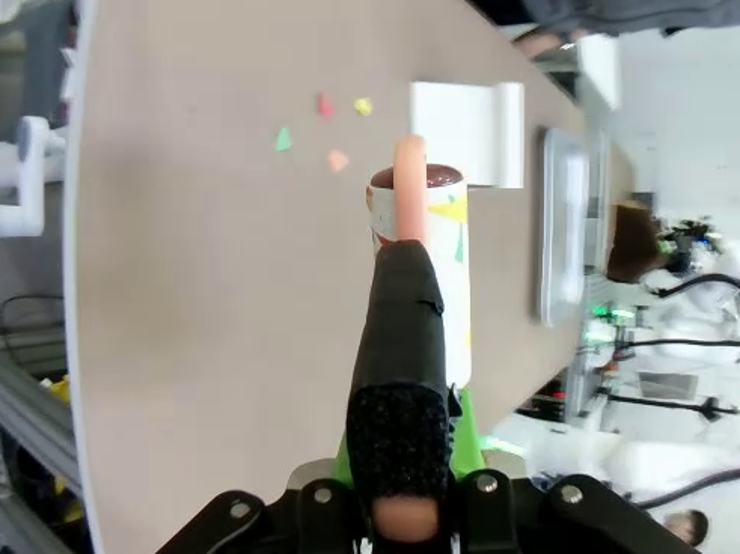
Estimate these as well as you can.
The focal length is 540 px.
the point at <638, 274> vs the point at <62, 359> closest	The point at <62, 359>
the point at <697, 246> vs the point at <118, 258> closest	The point at <118, 258>
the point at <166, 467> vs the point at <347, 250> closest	The point at <166, 467>
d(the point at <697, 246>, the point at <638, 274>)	23 cm
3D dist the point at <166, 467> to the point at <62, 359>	69 cm
